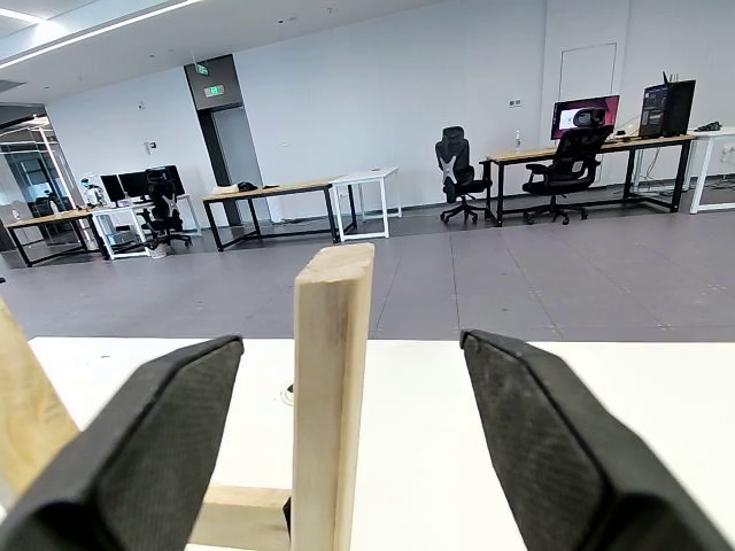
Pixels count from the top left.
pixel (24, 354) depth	16 centimeters
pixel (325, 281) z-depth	9 centimeters
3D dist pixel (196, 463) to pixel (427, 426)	30 centimeters
